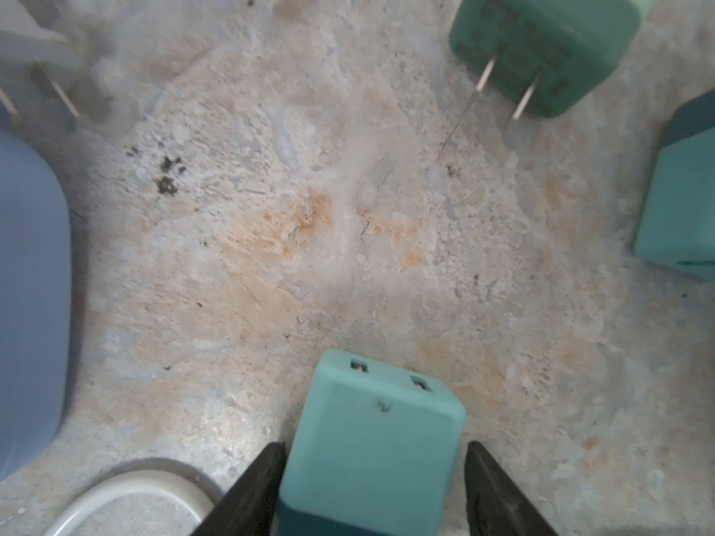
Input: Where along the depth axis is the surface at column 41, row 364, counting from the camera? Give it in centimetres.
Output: 8.2 centimetres
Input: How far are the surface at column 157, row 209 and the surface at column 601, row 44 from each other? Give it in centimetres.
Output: 12.6 centimetres
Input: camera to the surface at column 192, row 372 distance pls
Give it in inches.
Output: 3.8 inches
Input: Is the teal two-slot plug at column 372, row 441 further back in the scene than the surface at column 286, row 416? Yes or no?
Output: no
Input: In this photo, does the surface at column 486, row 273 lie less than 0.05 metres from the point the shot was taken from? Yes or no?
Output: no
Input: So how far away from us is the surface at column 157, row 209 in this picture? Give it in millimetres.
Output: 97 millimetres
